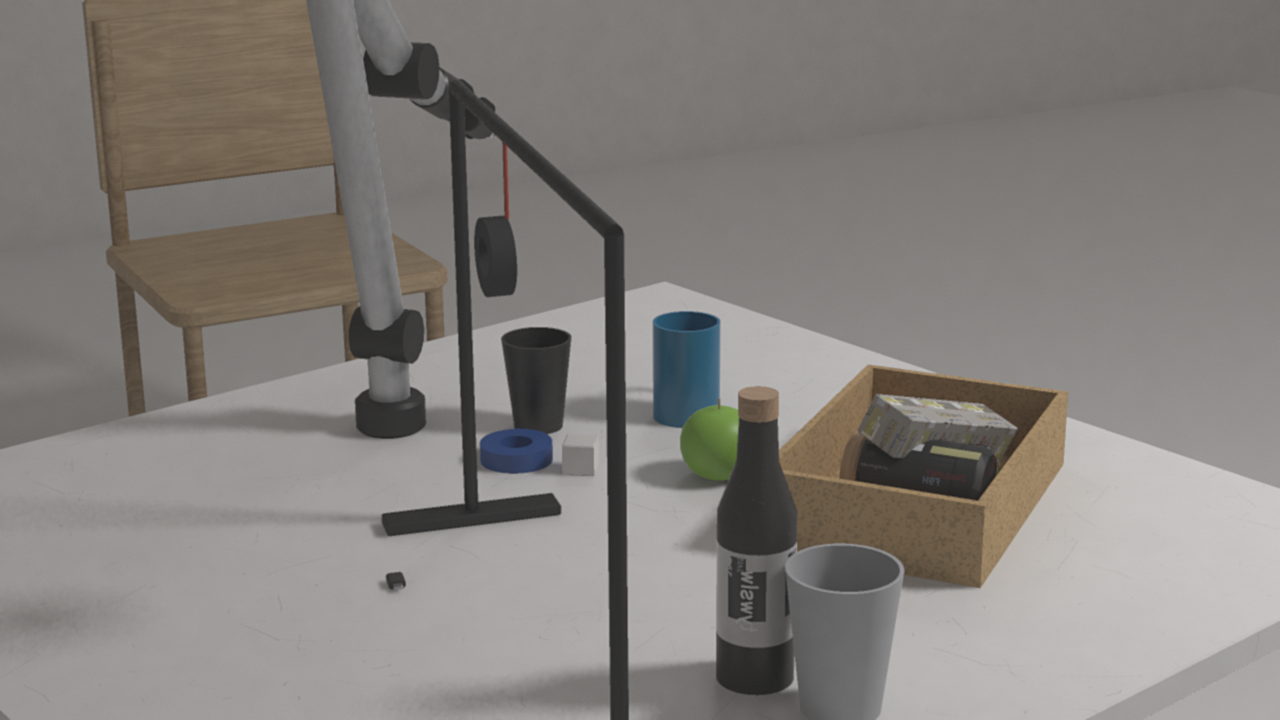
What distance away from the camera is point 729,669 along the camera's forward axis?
4.990ft

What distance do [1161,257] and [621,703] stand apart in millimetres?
3647

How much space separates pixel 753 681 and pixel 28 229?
375.9 centimetres

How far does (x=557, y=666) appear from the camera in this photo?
1565 millimetres

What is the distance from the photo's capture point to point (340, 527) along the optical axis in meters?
1.819

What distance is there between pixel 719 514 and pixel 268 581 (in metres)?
0.440

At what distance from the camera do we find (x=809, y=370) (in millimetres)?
2211

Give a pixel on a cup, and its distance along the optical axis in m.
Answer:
[537, 376], 2.004 m

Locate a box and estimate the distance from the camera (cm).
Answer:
(933, 422), 178.5 cm

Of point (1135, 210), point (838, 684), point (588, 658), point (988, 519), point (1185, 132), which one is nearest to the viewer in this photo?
point (838, 684)

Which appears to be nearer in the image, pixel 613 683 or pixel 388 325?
pixel 613 683

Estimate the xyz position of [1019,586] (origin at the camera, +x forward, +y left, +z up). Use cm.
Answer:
(169.4, -31.8, -19.0)

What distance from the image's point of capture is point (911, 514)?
1.696 meters

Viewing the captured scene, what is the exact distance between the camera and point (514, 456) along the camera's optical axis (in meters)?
1.930

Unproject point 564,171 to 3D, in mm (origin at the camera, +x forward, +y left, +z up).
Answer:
(5548, 207, 518)

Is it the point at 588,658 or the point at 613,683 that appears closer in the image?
the point at 613,683

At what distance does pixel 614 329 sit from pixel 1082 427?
2.944 feet

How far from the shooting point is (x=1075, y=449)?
6.513 ft

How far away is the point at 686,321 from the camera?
2.079 metres
